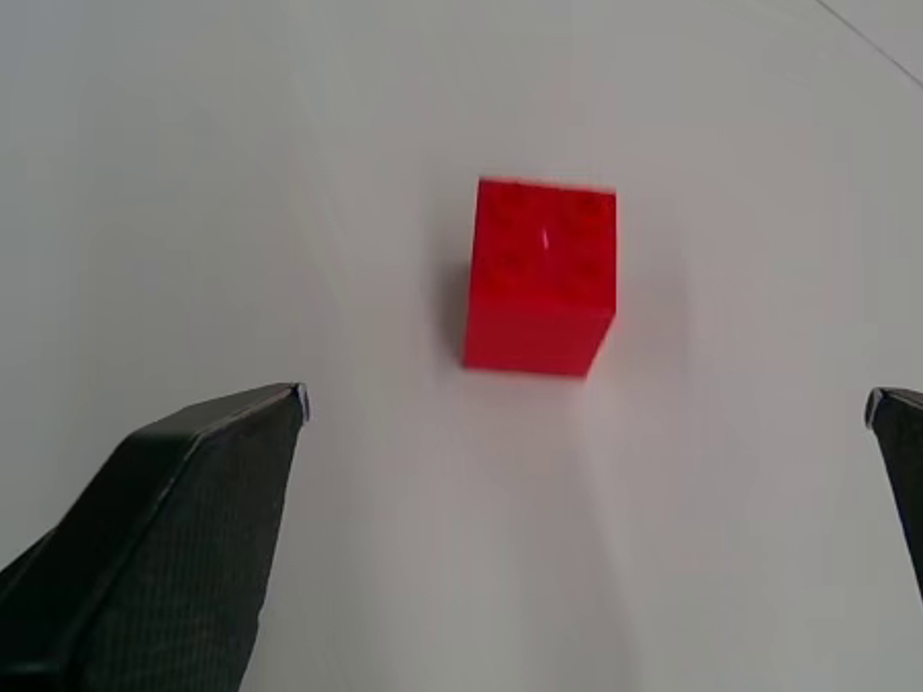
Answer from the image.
> For my lab report, what is the width of the studded cube seen at (543, 238)? Tell me briefly.
In reality, the studded cube seen at (543, 238) is 2.8 cm wide.
> How long does the studded cube seen at (543, 238) measure from end to end? Tell me briefly.
The longest visible dimension of the studded cube seen at (543, 238) is 4.1 cm.
> What is the depth value of the studded cube seen at (543, 238)? Tell me briefly.
Along the camera's viewing axis, the studded cube seen at (543, 238) is 16.4 cm out.
